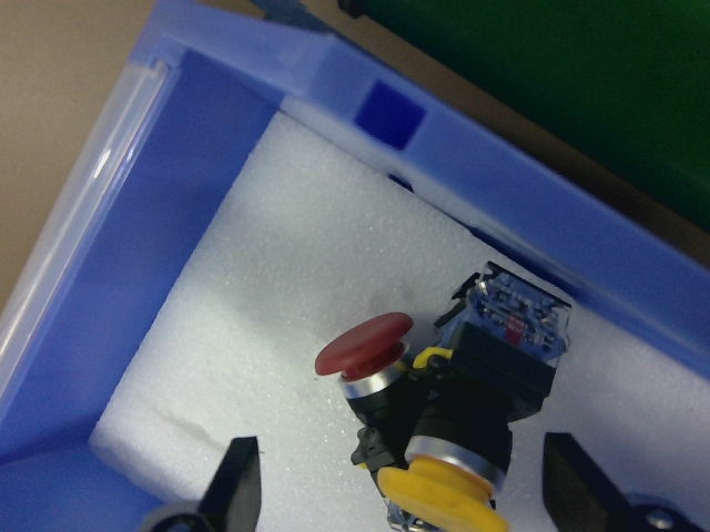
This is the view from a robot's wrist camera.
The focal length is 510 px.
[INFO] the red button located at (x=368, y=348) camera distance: 17.2 cm
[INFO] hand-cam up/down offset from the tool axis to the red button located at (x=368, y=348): Up by 2.9 cm
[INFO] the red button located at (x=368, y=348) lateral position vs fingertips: Left by 0.9 cm
